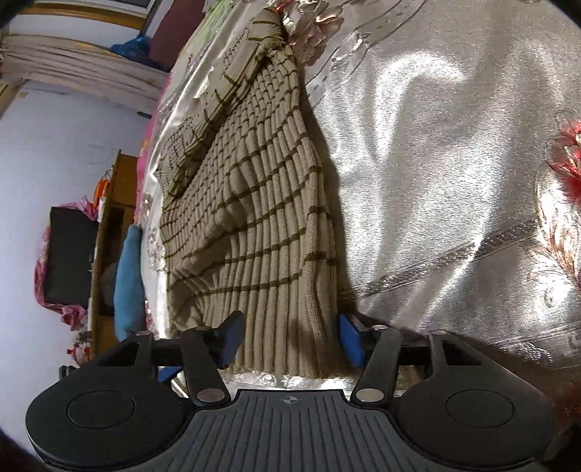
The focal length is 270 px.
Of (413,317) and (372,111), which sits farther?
(372,111)

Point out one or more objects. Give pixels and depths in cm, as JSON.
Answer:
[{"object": "black box", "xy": [69, 254], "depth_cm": 129.3}, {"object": "bed", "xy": [453, 145], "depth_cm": 10.5}, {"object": "wooden shelf", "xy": [112, 203], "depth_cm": 130.0}, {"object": "blue cushion", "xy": [127, 283], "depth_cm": 60.3}]

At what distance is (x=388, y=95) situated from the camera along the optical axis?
0.137m

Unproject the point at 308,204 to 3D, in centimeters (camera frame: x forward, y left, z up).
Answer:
(16.8, -1.1, 2.9)

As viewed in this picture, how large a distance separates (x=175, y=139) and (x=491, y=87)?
0.532m

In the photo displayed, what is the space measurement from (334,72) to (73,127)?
8.327 ft

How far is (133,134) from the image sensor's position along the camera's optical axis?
6.488 ft

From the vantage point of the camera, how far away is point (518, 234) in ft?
0.265

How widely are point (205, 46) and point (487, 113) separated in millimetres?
899

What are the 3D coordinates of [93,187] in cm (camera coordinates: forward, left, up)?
(165.4, 154.4, 49.1)

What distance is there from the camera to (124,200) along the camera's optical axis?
134.9 cm

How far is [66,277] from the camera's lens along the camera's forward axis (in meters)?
1.247

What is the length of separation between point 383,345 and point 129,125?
105.76 inches

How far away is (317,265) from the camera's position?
0.497ft

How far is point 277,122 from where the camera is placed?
8.19 inches

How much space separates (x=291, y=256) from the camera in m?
0.179

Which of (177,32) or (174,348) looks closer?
(174,348)

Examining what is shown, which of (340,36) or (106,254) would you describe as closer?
(340,36)
